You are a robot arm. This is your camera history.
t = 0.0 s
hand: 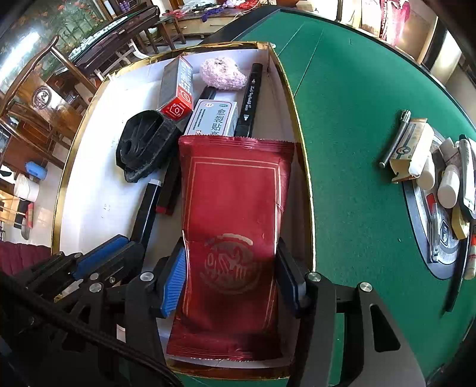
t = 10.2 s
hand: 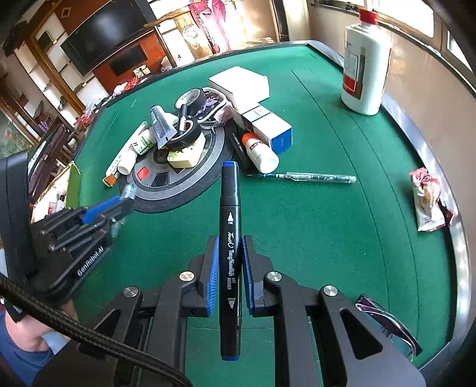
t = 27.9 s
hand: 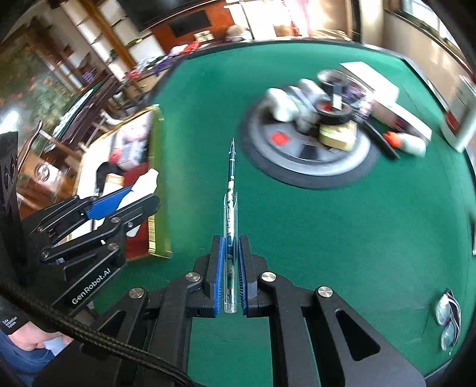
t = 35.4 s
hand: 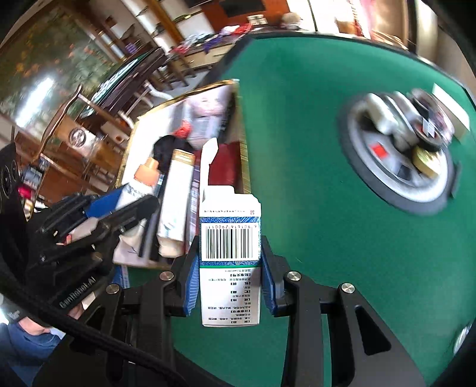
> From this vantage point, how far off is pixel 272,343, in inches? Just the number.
6.1
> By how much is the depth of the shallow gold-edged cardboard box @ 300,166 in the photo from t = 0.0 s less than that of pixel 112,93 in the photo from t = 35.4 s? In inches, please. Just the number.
36.4
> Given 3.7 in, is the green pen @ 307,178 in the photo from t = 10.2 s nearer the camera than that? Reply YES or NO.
NO
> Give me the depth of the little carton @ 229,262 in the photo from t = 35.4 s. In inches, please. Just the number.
3.8
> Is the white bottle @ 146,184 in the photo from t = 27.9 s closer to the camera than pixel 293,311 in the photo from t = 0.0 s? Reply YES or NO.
NO
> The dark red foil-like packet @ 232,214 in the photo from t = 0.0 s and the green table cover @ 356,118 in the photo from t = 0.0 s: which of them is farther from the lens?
green table cover
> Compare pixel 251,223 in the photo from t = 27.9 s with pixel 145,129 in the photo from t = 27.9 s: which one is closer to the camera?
pixel 251,223 in the photo from t = 27.9 s
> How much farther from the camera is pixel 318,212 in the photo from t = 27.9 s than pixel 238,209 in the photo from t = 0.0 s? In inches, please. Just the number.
3.8
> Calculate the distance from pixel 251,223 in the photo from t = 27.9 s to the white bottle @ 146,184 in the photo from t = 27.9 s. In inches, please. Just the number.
5.2
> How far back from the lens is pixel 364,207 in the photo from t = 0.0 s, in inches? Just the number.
5.1
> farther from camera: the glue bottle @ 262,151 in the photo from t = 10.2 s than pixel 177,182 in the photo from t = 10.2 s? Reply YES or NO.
NO
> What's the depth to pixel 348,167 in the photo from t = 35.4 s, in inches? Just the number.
7.8
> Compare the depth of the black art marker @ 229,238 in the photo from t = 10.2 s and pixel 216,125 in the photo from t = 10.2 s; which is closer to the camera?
black art marker @ 229,238 in the photo from t = 10.2 s
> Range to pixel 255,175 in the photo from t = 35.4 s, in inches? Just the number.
9.8
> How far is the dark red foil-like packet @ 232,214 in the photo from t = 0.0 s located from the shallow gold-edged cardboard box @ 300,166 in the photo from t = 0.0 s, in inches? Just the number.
2.2
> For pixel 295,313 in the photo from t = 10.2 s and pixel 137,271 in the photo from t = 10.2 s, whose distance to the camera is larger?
pixel 137,271 in the photo from t = 10.2 s
